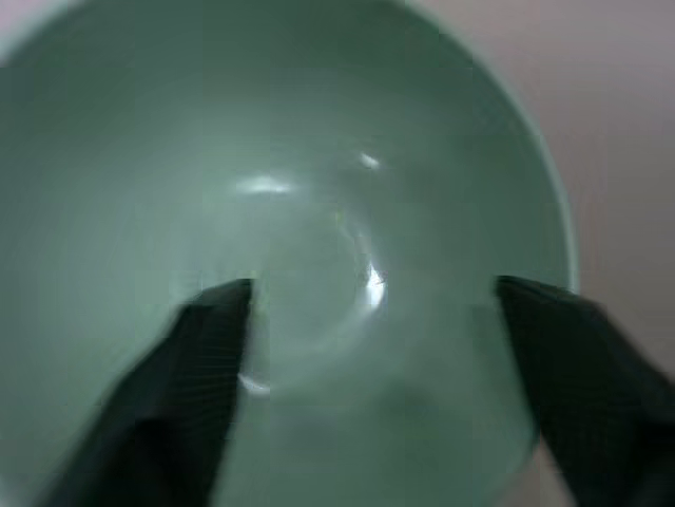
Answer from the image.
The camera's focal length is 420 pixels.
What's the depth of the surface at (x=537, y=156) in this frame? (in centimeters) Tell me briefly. About 10.6 centimeters from the camera.
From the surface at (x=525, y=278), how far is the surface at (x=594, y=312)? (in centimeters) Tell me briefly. Roughly 2.7 centimeters in a straight line.
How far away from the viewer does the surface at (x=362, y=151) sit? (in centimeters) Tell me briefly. It's roughly 12.5 centimeters from the lens.
